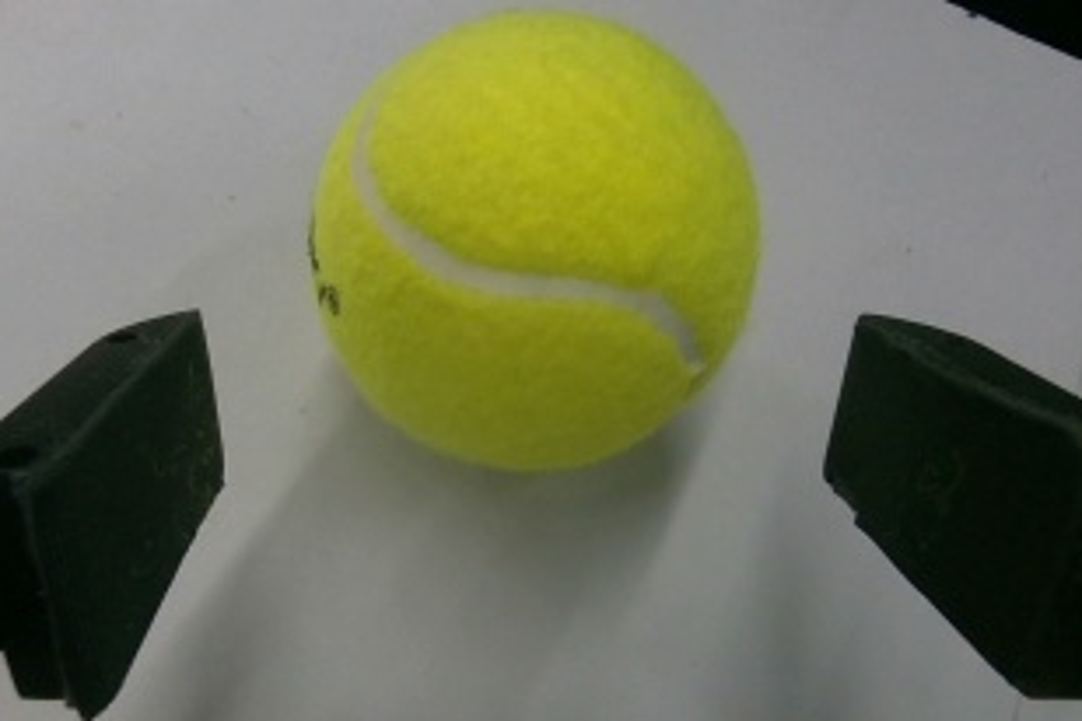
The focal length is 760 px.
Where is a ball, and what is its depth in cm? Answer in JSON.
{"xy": [537, 239], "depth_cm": 8.7}
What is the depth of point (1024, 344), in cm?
16.8
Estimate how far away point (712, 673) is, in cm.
12.3
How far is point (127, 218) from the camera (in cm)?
15.0
